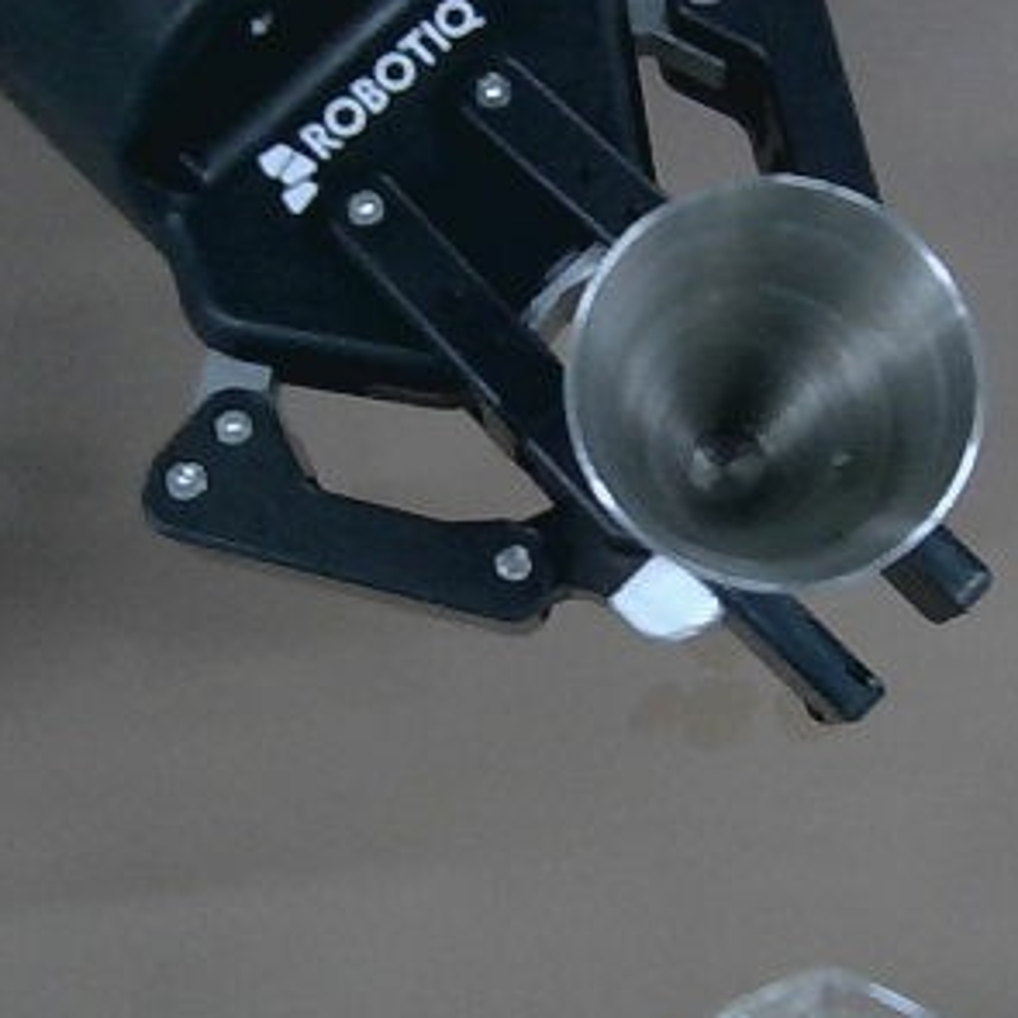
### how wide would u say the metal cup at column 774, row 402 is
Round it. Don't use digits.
two inches

